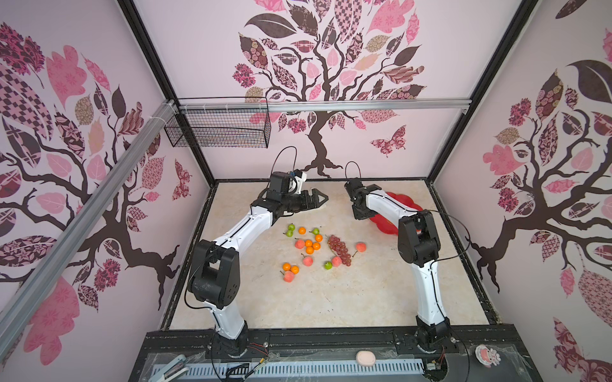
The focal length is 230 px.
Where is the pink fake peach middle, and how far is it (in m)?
(307, 261), 0.906 m
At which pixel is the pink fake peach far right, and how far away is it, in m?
(360, 247), 0.945 m
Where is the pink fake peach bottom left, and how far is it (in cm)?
(288, 276), 86.7 cm
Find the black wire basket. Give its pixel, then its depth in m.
(185, 131), 0.972 m
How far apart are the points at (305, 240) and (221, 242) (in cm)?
51.7
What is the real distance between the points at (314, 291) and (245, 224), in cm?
45.1
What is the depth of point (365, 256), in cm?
96.0
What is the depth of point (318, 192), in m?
0.790
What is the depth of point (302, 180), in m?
0.812
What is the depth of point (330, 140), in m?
1.105
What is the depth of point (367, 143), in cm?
113.0
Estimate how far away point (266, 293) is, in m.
0.873
